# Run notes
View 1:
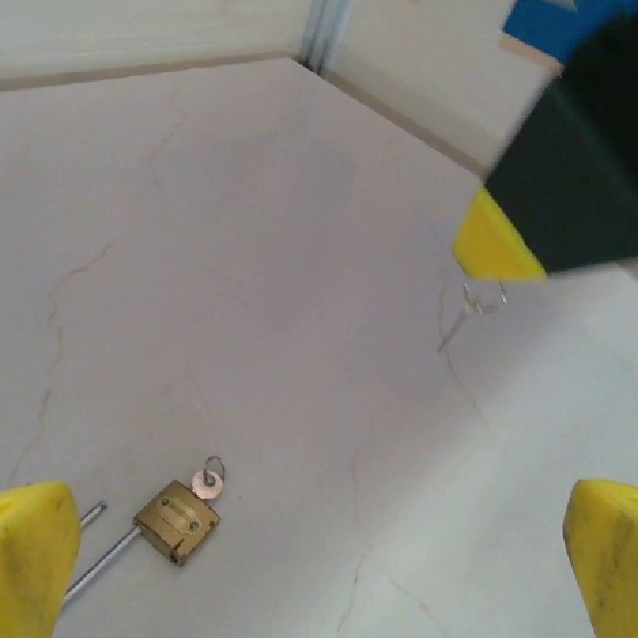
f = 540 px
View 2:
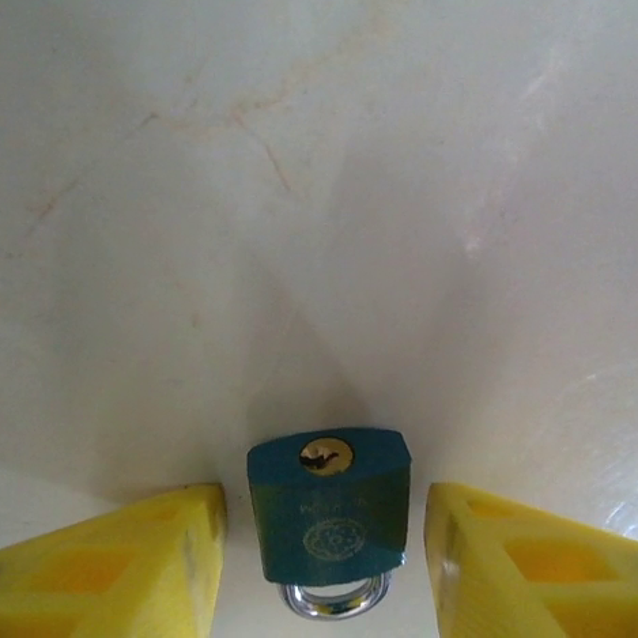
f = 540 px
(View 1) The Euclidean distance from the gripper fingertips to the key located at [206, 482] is 18.1cm.
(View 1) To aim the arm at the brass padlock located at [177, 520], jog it 6.2cm left and 11.4cm down.
